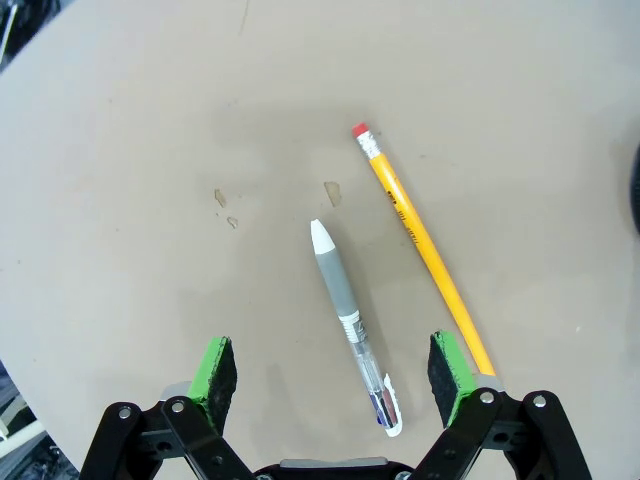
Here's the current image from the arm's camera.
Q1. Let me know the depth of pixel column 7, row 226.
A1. The distance between the lens and pixel column 7, row 226 is 8.1 in.

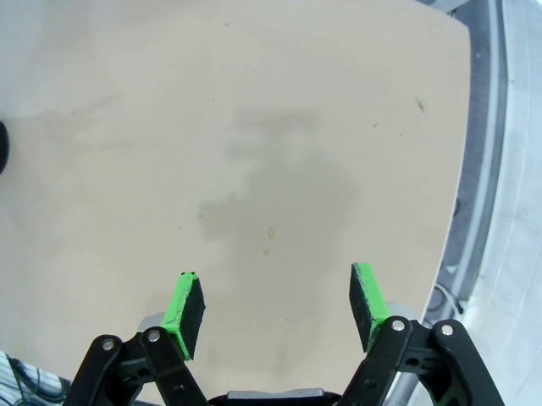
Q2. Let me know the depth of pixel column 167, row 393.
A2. The distance between the lens and pixel column 167, row 393 is 2.9 in.

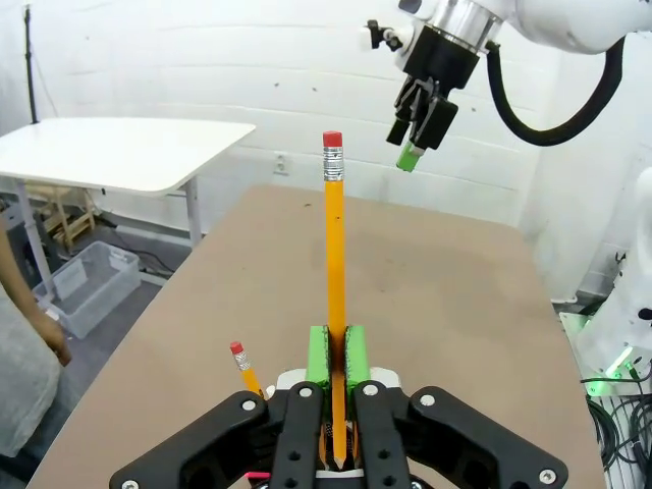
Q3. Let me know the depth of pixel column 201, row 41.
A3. The distance between the lens and pixel column 201, row 41 is 56.1 in.

